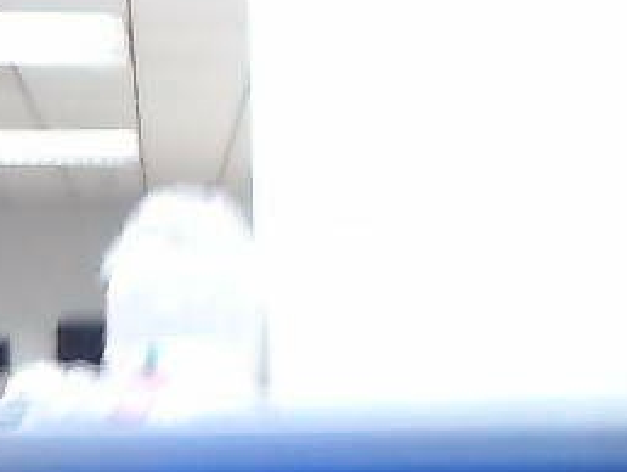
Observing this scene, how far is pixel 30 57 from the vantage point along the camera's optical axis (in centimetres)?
460.8

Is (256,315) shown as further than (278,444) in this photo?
Yes

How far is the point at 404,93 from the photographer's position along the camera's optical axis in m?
1.661

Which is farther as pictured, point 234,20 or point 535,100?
point 234,20

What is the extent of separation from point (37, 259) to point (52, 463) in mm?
4625

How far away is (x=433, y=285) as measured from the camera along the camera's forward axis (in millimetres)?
1618

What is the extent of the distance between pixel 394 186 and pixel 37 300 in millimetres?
3595

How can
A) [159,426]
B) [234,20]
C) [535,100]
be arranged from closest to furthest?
[159,426], [535,100], [234,20]

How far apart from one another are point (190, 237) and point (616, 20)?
2.468ft

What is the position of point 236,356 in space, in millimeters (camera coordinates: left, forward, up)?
(121, 1741, -191)

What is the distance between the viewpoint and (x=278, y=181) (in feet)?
5.422

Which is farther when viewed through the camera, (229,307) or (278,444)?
(229,307)

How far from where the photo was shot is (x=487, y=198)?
163.8 centimetres

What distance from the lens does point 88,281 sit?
4.971 metres

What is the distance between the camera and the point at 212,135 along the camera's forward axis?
515.8cm

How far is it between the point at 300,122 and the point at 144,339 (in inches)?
17.29

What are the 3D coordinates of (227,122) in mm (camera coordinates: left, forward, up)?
(397, 5107, 519)

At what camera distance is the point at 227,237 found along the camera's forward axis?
1835 mm

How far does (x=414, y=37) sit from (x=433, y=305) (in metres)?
0.403

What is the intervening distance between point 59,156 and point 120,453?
15.724 ft

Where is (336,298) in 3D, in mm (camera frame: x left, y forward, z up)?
(-34, 1615, -91)

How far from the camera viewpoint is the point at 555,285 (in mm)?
1623

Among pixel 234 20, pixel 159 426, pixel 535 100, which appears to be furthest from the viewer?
pixel 234 20
